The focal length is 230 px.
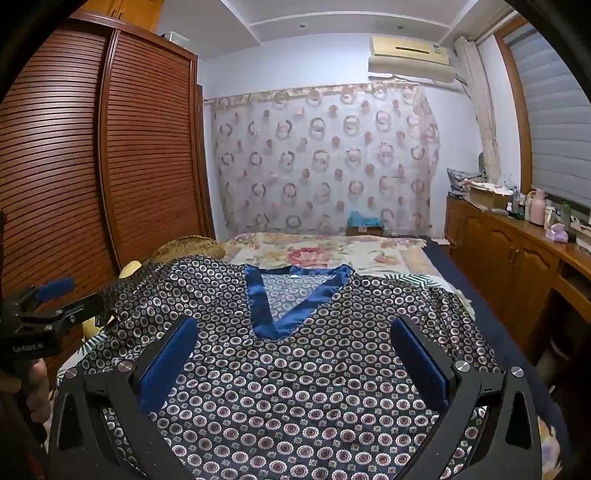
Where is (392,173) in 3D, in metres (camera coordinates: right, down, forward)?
(0.886, -0.624, 1.913)

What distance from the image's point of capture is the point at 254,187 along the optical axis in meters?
2.230

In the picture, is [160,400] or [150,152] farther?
[150,152]

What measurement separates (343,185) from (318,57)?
1346mm

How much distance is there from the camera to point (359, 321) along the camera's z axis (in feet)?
1.093

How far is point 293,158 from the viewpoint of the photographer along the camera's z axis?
81.81 inches

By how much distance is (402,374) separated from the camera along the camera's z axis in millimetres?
222

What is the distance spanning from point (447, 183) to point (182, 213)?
7.393 ft

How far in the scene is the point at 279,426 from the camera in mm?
170

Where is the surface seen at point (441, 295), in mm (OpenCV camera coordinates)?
(276, 101, 359)

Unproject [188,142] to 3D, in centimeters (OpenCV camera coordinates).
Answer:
(-65.3, -60.5, 120.5)

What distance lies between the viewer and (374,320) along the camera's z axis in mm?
329

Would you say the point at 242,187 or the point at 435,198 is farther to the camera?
the point at 242,187

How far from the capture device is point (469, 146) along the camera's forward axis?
164.2cm

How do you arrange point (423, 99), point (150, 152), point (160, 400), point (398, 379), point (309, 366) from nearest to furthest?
point (160, 400) < point (398, 379) < point (309, 366) < point (150, 152) < point (423, 99)

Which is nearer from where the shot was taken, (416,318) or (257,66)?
(416,318)

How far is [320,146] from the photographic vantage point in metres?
1.997

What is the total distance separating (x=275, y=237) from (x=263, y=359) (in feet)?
4.356

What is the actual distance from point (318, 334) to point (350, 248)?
106.9 centimetres

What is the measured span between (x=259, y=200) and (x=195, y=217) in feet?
3.257

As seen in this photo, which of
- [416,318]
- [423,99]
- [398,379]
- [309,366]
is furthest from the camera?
[423,99]

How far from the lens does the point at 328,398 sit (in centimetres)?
20.7

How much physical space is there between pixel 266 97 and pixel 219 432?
2399 millimetres
